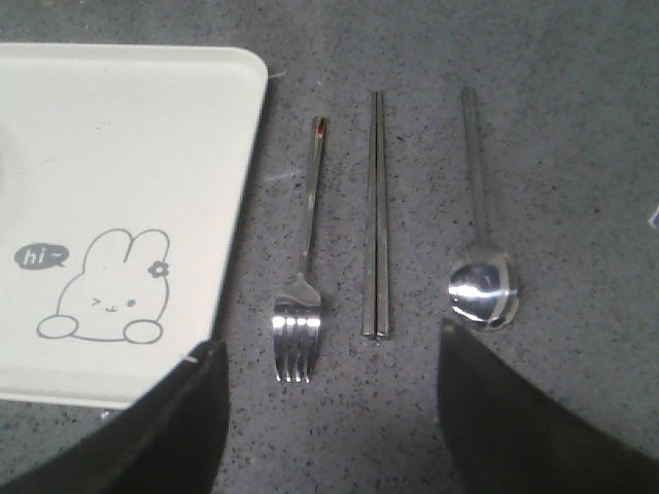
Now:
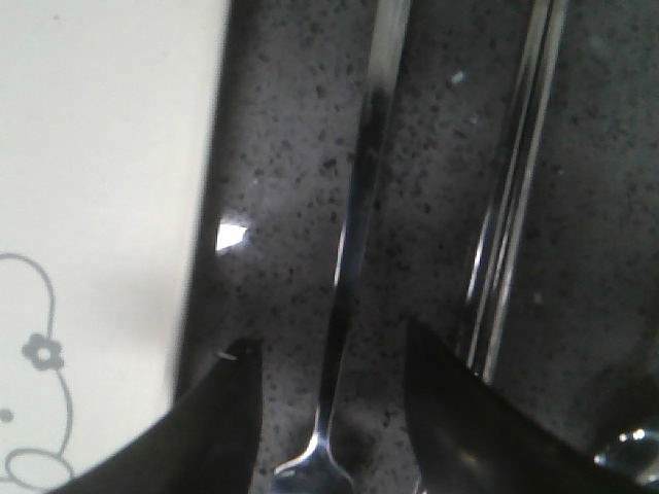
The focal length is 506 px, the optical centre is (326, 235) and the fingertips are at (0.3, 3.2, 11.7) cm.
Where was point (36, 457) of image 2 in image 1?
[143, 324]
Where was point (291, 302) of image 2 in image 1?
[284, 237]
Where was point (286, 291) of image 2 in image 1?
[281, 234]
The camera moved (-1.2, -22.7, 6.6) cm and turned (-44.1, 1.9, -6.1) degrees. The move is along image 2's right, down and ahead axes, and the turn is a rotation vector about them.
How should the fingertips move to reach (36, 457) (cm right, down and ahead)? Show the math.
In image 1: (143, 324)
Lens distortion: small
Corrected for the turn = (143, 324) rotated by (44.1, -1.9, 6.1) degrees = (97, -138)
Shift in y = -138 − 457 = -595 px
Pixels from centre = -138 − 235 = -373 px
Depth = (focal length × move down − pixels from centre × move ahead) ÷ shift = (506 × (-22.7) − (-373) × 6.6) ÷ (-595) = (-11486.2 − (-2461.8)) ÷ (-595) = -9024.4 ÷ (-595) = 15.2 cm
Right of the camera = (x − centre x) × depth ÷ focal length = (36 − 326) × 15.2 ÷ 506 = -8.7 cm
Down from the camera = (y − centre y) × depth ÷ focal length = (457 − 235) × 15.2 ÷ 506 = 6.7 cm
Offset = (right, down, depth) − fingertips = (-8.7, 6.7, 15.2) − (0.3, 3.2, 11.7) = (-9.0, 3.5, 3.5) cm
Between the fingers? no
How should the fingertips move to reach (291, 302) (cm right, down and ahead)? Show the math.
In image 1: (284, 237)
Lens distortion: small
Corrected for the turn = (284, 237) rotated by (44.1, -1.9, 6.1) degrees = (274, -261)
Shift in y = -261 − 302 = -563 px
Pixels from centre = -261 − 235 = -496 px
Depth = (focal length × move down − pixels from centre × move ahead) ÷ shift = (506 × (-22.7) − (-496) × 6.6) ÷ (-563) = (-11486.2 − (-3273.6)) ÷ (-563) = -8212.6 ÷ (-563) = 14.6 cm
Right of the camera = (x − centre x) × depth ÷ focal length = (291 − 326) × 14.6 ÷ 506 = -1.0 cm
Down from the camera = (y − centre y) × depth ÷ focal length = (302 − 235) × 14.6 ÷ 506 = 1.9 cm
Offset = (right, down, depth) − fingertips = (-1.0, 1.9, 14.6) − (0.3, 3.2, 11.7) = (-1.3, -1.3, 2.9) cm
Between the fingers? no
